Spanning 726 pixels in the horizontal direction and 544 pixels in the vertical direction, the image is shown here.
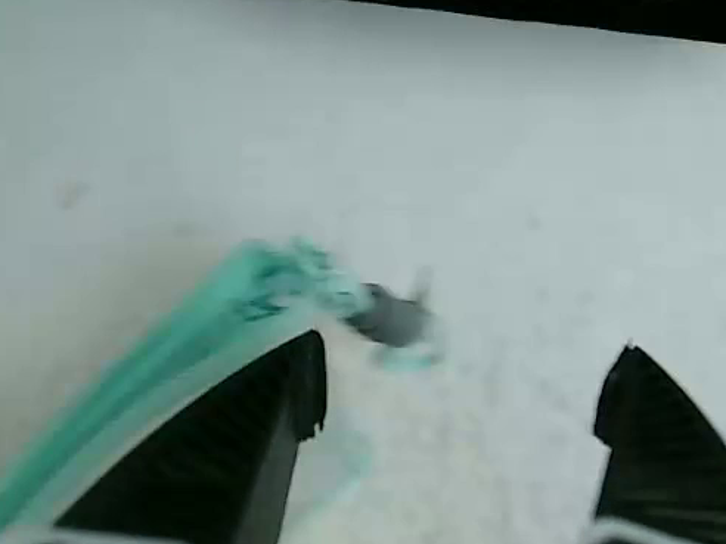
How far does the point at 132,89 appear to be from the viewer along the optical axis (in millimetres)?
517

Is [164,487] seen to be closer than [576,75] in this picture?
Yes

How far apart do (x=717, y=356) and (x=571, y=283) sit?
3.53 inches

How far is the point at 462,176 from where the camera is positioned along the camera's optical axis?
452mm

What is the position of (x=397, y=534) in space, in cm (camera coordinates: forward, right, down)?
(36.9, 1.9, 14.2)

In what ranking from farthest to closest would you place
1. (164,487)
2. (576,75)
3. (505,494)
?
1. (576,75)
2. (505,494)
3. (164,487)

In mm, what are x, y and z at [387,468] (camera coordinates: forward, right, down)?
(382, 14, 111)

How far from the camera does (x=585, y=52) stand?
18.80 inches

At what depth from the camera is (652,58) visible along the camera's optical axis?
469 millimetres

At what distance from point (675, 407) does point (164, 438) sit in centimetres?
8.2

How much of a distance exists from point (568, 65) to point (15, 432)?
1.458 feet

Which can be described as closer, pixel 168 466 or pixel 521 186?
pixel 168 466

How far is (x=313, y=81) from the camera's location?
499mm

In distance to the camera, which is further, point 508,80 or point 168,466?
point 508,80

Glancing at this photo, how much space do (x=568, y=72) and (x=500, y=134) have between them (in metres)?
0.072

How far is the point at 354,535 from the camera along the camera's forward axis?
371 mm

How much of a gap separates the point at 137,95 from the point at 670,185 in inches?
15.46

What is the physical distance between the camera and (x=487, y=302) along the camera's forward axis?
16.31 inches

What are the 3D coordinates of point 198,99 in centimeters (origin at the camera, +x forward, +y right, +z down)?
(50.6, -12.6, -13.2)

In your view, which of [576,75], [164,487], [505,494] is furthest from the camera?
[576,75]

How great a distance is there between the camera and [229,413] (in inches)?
4.37

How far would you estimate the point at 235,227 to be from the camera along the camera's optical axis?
1.506 feet

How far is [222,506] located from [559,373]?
332mm
